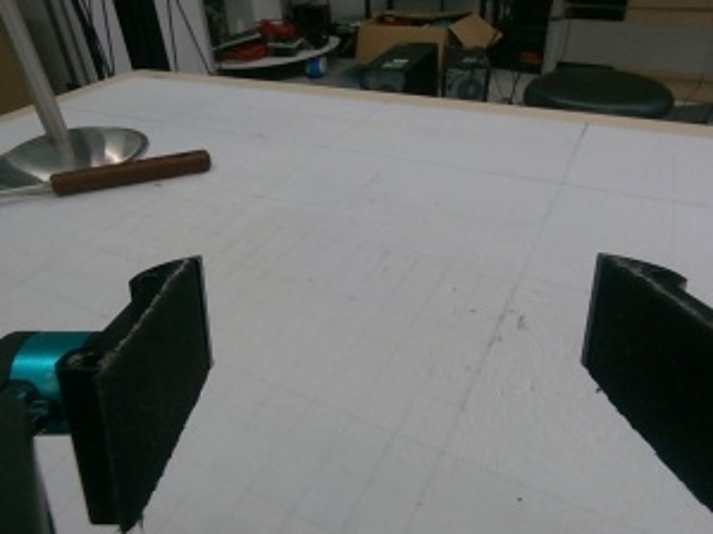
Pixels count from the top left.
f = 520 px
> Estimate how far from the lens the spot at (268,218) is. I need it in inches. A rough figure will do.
14 inches
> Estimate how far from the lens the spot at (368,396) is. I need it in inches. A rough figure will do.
9 inches
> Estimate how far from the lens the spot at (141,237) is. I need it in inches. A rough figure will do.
14 inches
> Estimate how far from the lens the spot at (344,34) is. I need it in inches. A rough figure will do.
134 inches
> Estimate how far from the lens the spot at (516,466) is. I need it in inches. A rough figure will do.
8 inches
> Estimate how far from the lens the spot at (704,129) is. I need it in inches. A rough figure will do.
18 inches
